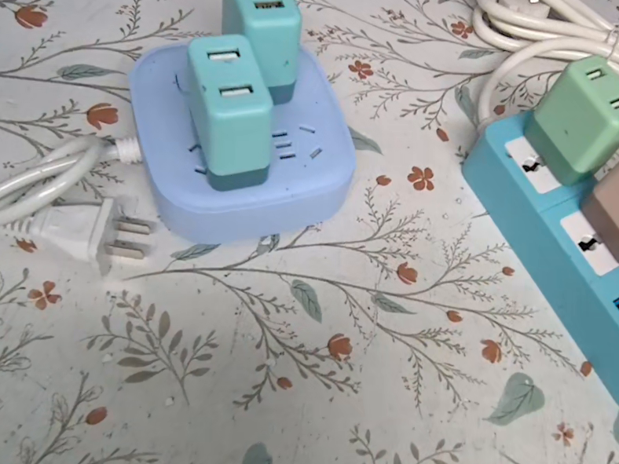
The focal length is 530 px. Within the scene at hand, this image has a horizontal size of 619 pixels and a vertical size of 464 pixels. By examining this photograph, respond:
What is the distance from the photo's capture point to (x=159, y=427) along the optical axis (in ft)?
0.71

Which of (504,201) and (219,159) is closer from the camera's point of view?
(219,159)

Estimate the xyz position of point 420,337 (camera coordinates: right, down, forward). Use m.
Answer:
(0.056, 0.049, 0.252)

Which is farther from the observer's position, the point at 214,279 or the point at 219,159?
the point at 214,279

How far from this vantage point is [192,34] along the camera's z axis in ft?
1.08

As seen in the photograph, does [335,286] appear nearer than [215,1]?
Yes

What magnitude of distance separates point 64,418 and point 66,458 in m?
0.01

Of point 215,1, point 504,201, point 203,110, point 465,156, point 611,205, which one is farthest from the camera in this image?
point 215,1

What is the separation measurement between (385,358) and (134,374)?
0.11 m

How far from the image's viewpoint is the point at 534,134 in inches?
10.98

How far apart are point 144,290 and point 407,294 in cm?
12.4

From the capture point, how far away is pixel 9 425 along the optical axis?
0.690ft

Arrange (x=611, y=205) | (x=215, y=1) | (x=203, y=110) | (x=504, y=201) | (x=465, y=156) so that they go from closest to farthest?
1. (x=203, y=110)
2. (x=611, y=205)
3. (x=504, y=201)
4. (x=465, y=156)
5. (x=215, y=1)

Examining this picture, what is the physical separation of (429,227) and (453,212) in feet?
0.06

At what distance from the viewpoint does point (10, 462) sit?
204 millimetres

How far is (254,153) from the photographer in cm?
22.5

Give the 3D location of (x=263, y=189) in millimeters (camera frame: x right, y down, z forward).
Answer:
(-19, -17, 245)

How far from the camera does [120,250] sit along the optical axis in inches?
9.73

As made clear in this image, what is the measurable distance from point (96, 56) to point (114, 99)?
0.100ft

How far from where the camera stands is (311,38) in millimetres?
346

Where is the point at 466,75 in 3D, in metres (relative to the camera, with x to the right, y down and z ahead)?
(0.106, -0.095, 0.352)

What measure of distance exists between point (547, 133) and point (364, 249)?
0.11 m

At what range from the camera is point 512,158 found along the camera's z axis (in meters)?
0.28
